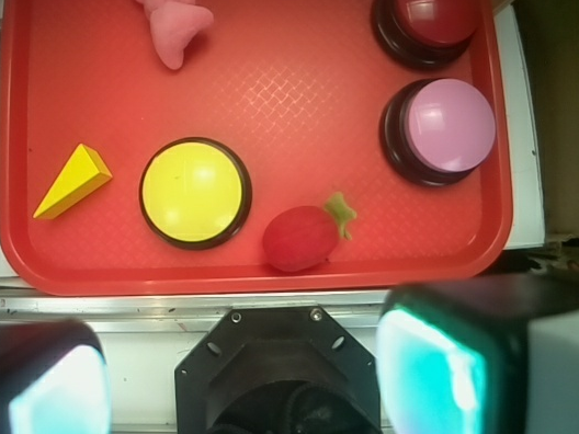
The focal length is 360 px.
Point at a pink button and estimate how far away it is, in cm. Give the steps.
Pixel: (451, 122)
Edges: (450, 79), (450, 171)
Size in the image = 171 - 79 = 92 px
Actual size ≈ 7.0 cm
Depth = focal length · actual size / size in the image = 360 · 7.0 / 92 = 27.4 cm
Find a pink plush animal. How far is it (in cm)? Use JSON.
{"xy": [174, 18], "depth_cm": 26.8}
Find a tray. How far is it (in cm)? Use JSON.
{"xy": [290, 81], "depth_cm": 29.7}
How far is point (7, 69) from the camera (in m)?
0.284
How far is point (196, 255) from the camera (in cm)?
28.9
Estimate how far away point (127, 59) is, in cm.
29.8
